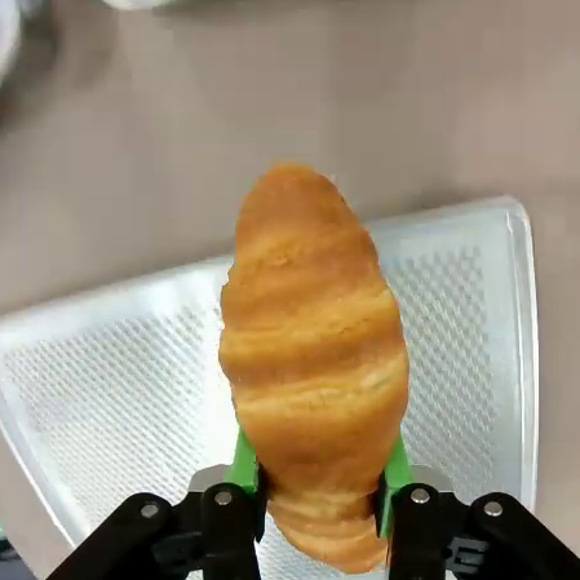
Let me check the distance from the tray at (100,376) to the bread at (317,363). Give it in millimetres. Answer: 249 millimetres
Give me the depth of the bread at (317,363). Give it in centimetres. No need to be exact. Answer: 11 centimetres
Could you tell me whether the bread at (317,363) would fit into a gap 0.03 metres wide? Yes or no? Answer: no
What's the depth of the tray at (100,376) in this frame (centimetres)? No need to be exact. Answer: 30 centimetres
